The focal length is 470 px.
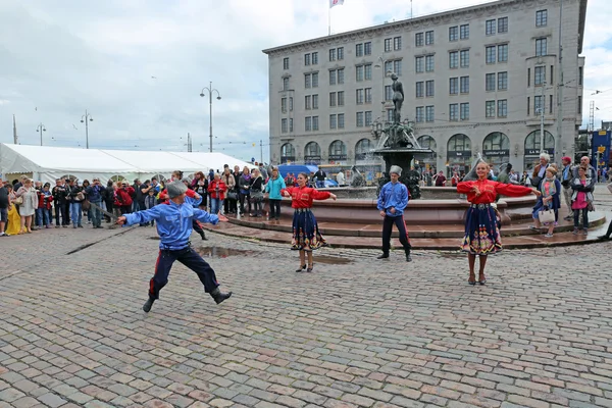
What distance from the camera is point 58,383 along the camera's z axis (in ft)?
12.4

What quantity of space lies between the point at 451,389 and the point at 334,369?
0.95 m

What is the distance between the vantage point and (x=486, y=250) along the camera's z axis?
6488mm

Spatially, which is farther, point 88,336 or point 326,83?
point 326,83

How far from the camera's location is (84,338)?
4.79 metres

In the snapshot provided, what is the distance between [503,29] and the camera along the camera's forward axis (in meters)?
51.8

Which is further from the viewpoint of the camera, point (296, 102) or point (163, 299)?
point (296, 102)

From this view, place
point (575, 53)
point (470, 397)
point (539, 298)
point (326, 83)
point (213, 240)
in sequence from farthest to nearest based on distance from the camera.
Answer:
point (326, 83) > point (575, 53) > point (213, 240) > point (539, 298) > point (470, 397)

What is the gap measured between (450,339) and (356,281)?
2.61 m

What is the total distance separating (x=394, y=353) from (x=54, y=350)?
10.6 feet

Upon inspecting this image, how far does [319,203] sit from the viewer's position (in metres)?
13.0

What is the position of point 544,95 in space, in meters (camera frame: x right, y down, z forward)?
(25.02, -11.41, 49.06)

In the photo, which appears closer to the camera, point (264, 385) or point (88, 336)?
point (264, 385)

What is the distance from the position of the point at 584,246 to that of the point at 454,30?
51.2 metres

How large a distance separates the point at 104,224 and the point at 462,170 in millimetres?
45305

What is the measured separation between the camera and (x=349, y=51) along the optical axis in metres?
62.1

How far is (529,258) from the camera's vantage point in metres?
8.59

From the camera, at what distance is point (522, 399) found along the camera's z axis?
131 inches

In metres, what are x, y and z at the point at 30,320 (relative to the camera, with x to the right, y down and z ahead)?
(-3.18, 1.35, 5.39)

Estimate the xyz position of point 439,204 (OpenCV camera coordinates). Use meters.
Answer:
(3.37, 0.01, 11.81)

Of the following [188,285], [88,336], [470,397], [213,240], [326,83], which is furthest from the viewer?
[326,83]

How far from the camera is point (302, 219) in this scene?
7836 millimetres

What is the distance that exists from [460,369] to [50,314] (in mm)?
4683
